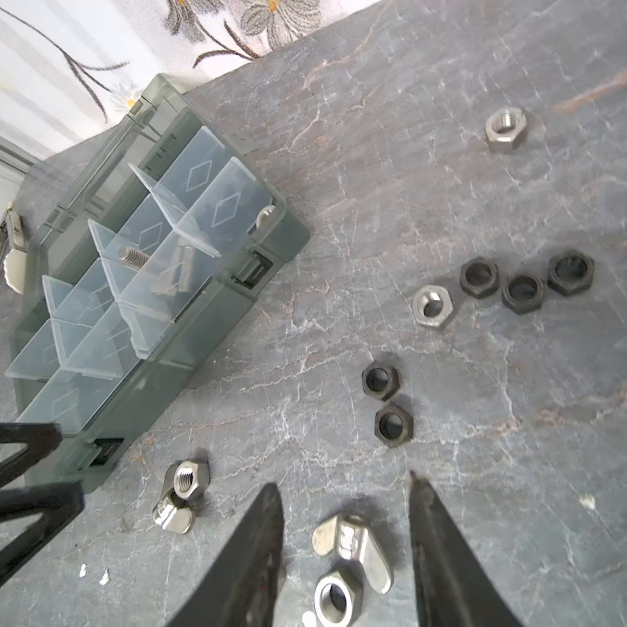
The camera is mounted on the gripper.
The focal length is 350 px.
(1) Shift the hand to face the silver nut at 506,125: how much over and up or down in mm? Reply in plain English.
Solution: The move is 114 millimetres right and 79 millimetres up.
(2) Along the approach vector, what's the offset from the TCP to the silver nut at 506,125 in mm? Reply in plain English.
Solution: 203 millimetres along the approach axis.
